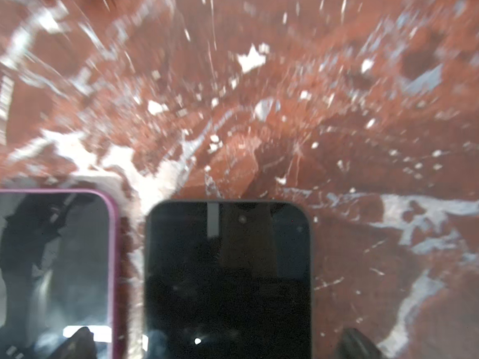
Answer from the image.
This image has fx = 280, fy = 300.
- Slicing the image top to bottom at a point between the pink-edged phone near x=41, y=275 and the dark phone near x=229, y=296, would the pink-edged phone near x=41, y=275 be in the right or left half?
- left
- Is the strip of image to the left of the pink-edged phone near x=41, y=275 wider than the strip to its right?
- no
